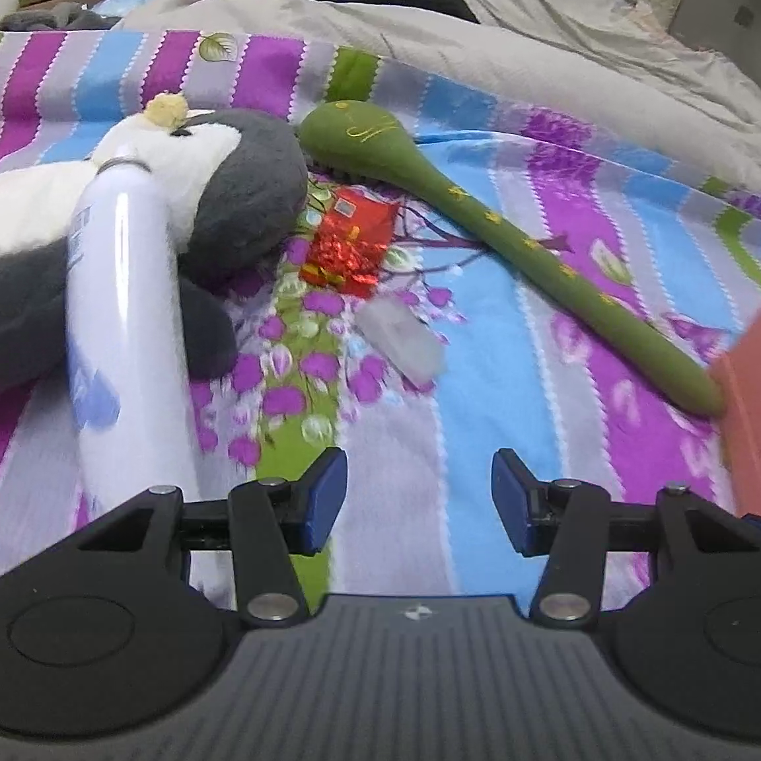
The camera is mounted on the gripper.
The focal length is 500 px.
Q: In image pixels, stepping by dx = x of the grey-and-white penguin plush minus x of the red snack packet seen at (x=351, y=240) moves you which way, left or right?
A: left
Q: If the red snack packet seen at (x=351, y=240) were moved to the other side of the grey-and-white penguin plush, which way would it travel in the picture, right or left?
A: left
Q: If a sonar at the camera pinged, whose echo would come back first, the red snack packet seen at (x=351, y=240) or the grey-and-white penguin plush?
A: the grey-and-white penguin plush
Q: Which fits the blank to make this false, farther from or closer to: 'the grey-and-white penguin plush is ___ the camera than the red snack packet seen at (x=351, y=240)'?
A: farther from
